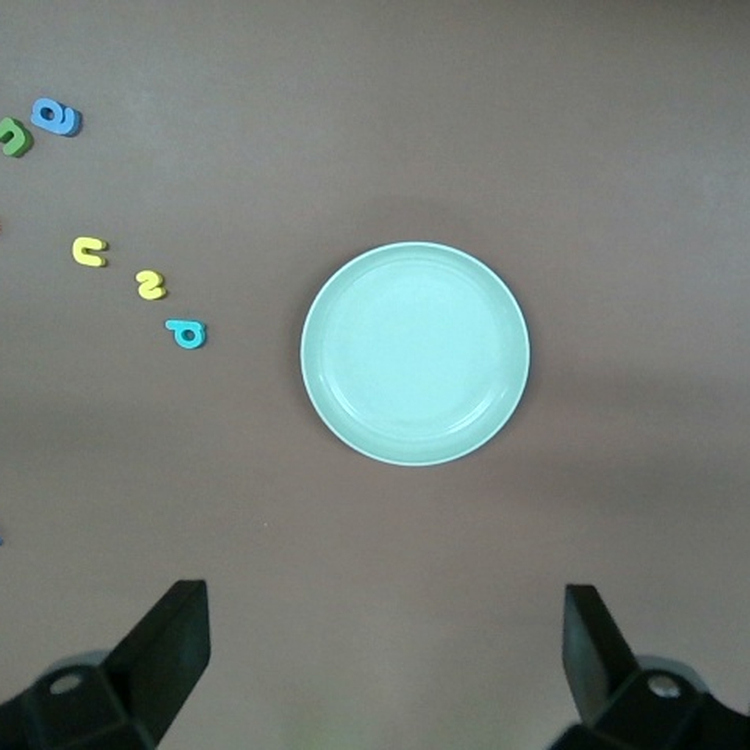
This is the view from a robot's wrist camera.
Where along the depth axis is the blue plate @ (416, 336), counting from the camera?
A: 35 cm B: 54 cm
B: 54 cm
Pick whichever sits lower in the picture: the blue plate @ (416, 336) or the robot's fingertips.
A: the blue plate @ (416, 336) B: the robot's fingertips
B: the robot's fingertips
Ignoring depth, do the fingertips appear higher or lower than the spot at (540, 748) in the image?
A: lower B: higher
B: higher
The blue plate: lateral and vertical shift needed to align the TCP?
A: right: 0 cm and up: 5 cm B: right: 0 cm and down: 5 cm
A: right: 0 cm and up: 5 cm
